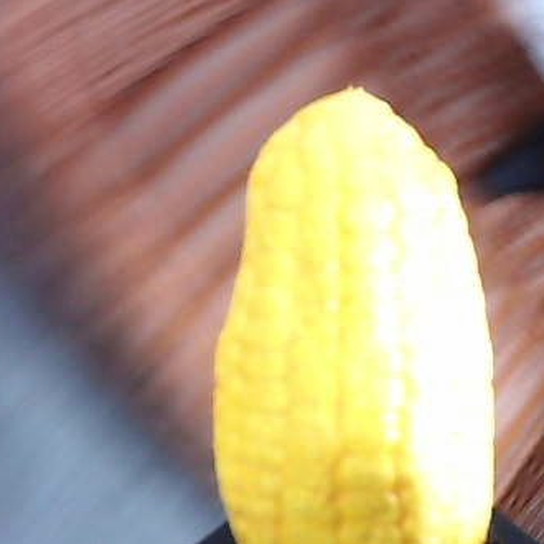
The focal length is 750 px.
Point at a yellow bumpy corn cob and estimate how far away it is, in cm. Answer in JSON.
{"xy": [355, 399], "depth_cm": 9.2}
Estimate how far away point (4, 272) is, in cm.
32.2
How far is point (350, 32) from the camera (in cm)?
35.5
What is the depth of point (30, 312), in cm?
32.5
